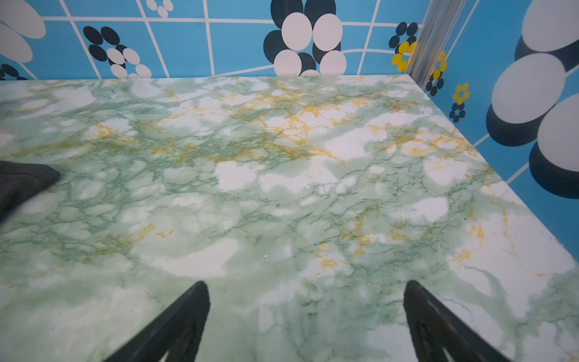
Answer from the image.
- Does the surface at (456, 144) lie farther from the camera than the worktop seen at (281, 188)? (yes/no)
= Yes
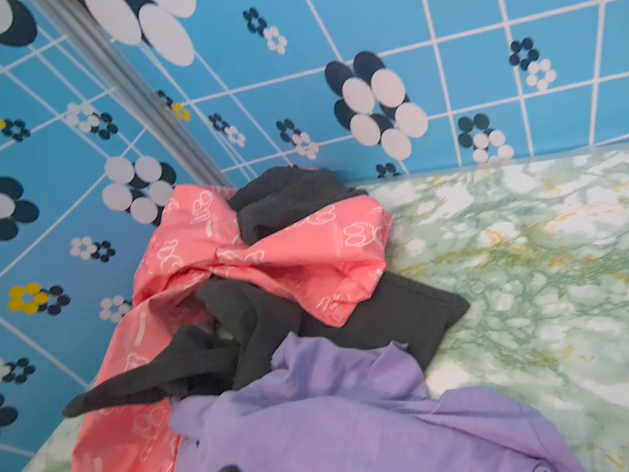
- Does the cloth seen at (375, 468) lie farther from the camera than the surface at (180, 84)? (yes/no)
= No
